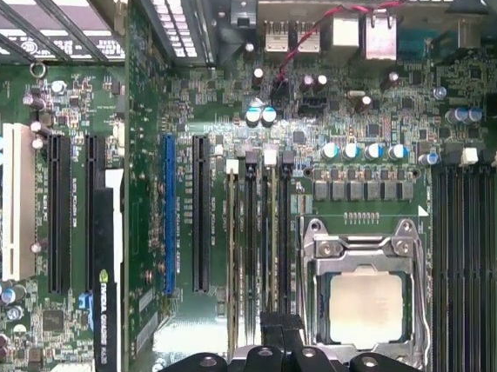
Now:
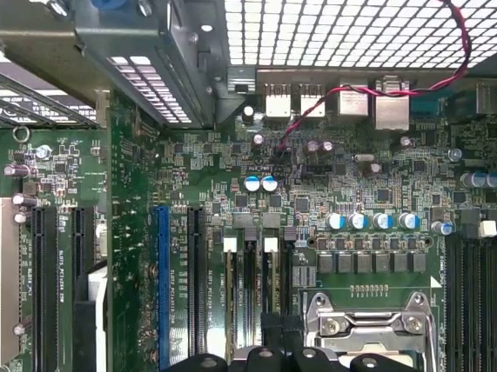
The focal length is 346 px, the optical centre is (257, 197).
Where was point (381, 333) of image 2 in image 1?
[373, 255]
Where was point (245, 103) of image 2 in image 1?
[245, 43]
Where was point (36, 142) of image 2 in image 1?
[51, 78]
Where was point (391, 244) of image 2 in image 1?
[381, 175]
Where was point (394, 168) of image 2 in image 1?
[384, 104]
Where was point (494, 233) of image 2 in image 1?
[476, 159]
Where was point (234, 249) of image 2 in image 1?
[236, 172]
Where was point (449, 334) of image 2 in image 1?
[435, 258]
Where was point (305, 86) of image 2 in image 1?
[301, 24]
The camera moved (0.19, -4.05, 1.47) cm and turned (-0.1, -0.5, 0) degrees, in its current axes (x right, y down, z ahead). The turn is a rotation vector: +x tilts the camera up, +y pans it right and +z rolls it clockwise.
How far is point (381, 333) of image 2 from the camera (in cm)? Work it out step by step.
In image 1: (373, 255)
Lens distortion: small
Without the rotation = (373, 255) rotated by (0.1, 0.5, 0) degrees = (376, 255)
Disparity in y = 255 - 333 = -78 px
Pixels from centre = 255 - 197 = 58 px
Depth = (focal length × move down - pixels from centre × move ahead) / disparity = (346 × (-4.05) - 58 × 1.47) / (-78) = (-1401.3 - 85.26) / (-78) = -1486.56 / (-78) = 19.1 cm
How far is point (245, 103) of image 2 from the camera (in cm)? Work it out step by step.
In image 1: (245, 43)
Lens distortion: small
Without the rotation = (245, 43) rotated by (0.1, 0.5, 0) degrees = (248, 42)
Disparity in y = 42 - 103 = -61 px
Pixels from centre = 42 - 197 = -155 px
Depth = (focal length × move down - pixels from centre × move ahead) / disparity = (346 × (-4.05) - (-155) × 1.47) / (-61) = (-1401.3 - (-227.85)) / (-61) = -1173.45 / (-61) = 19.2 cm
